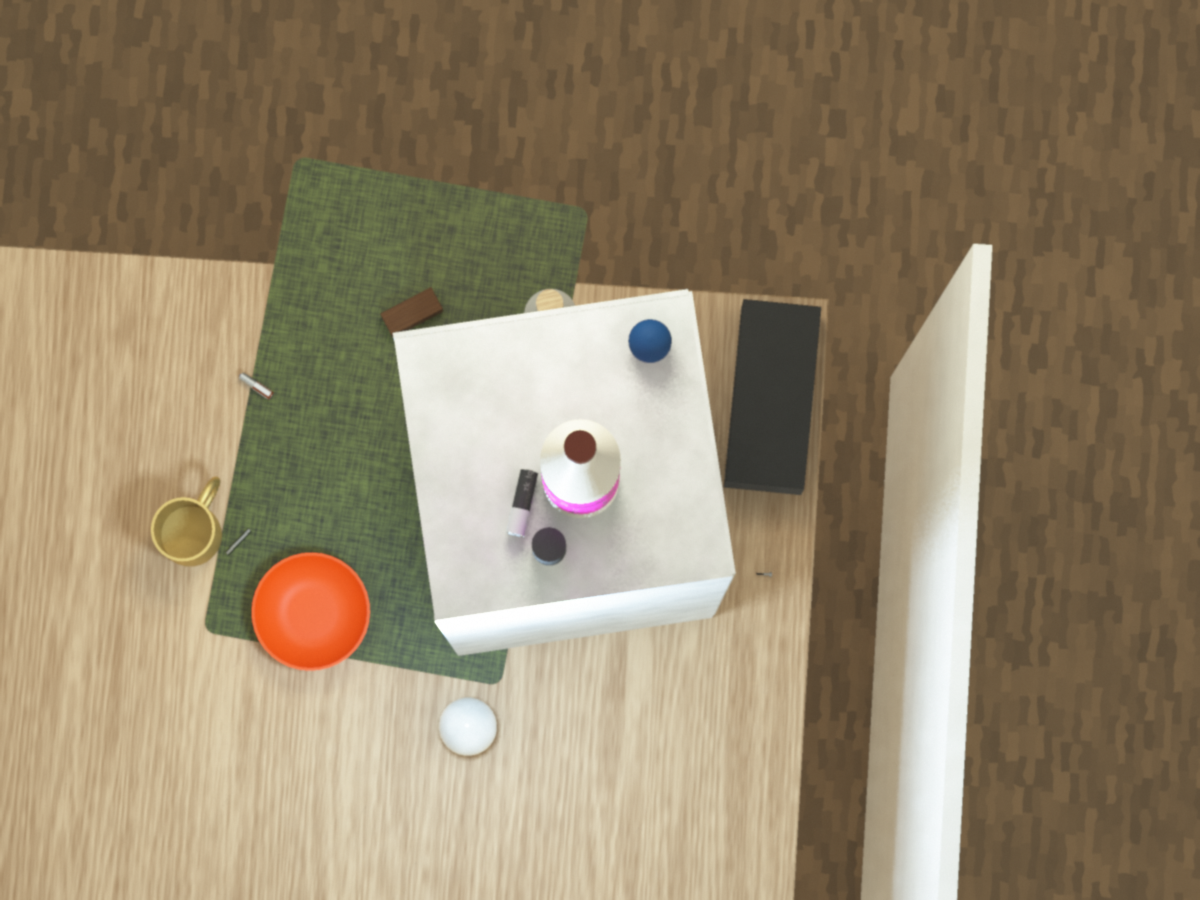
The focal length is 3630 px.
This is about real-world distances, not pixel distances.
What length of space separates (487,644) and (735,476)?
13.74 inches

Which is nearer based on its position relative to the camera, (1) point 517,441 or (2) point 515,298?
(1) point 517,441

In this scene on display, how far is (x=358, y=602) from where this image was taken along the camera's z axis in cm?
420.1

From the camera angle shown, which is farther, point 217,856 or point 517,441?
point 217,856

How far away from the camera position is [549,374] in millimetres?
3618

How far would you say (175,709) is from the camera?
4208 millimetres

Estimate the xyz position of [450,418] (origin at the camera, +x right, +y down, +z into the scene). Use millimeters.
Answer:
(-149, -31, 3612)

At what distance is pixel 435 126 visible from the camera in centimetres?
500.9

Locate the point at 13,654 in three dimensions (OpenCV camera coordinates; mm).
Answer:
(-681, 237, 4214)

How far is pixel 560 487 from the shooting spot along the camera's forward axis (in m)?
3.41

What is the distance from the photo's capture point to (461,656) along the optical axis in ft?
13.82

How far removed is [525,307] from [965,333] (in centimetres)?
52.2

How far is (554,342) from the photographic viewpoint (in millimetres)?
3621

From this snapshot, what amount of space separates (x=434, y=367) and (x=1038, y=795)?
62.75 inches

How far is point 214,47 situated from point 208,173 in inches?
6.96

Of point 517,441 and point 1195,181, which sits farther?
point 1195,181

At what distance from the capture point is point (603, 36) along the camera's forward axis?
16.482ft
